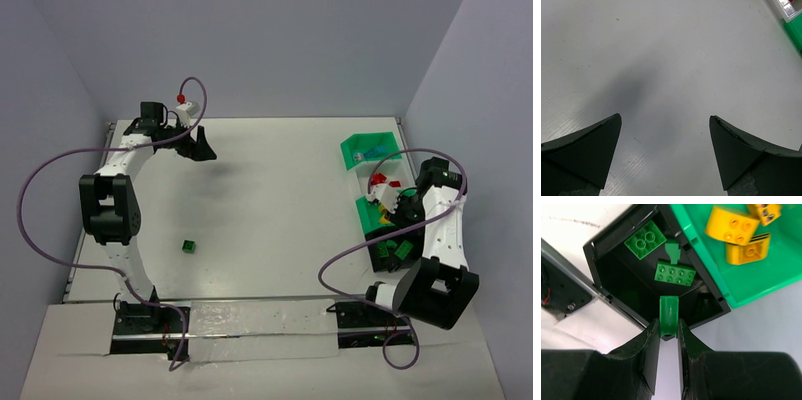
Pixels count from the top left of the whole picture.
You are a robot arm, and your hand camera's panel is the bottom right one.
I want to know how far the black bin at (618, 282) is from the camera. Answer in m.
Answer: approx. 0.221 metres
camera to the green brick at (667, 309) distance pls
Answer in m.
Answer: approx. 0.137 metres
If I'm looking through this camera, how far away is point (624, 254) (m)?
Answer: approx. 0.240 metres
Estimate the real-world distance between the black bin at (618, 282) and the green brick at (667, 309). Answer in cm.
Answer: approx. 11.5 centimetres
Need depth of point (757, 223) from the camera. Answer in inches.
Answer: approx. 7.5 inches
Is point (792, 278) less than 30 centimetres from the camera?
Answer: yes
